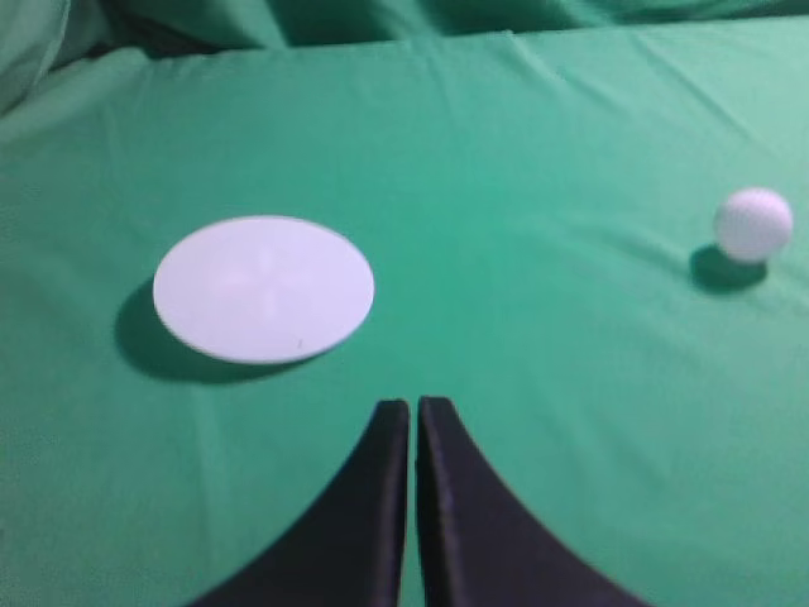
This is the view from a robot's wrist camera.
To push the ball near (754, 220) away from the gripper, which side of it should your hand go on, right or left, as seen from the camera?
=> Left
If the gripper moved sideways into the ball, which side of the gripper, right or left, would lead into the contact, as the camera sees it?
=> Right
